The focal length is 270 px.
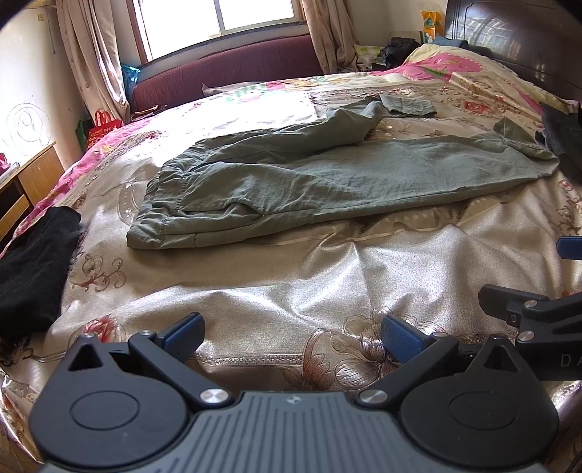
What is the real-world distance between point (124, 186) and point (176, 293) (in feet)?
1.035

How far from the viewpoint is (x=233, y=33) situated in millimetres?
1689

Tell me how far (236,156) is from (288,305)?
0.270 metres

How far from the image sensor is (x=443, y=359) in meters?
0.073

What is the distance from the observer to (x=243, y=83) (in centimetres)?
174.5

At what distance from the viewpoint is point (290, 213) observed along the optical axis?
0.250m

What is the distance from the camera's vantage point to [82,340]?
0.234 feet

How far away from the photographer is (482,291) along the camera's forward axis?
13.5 cm

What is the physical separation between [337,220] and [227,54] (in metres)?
2.192

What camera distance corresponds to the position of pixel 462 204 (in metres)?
0.260

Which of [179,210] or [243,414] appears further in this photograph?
[179,210]

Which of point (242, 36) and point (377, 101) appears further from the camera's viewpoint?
point (242, 36)

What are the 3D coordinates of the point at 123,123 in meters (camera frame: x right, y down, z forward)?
(-1.393, -1.058, 1.726)

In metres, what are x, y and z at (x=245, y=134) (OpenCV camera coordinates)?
(-0.093, -0.232, 0.495)

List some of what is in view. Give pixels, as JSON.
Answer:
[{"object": "black garment", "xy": [33, 262]}]

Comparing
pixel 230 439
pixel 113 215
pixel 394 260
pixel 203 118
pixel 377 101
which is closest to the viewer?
pixel 230 439

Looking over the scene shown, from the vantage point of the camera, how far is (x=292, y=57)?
5.761 feet

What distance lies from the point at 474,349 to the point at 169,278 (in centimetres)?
24.9
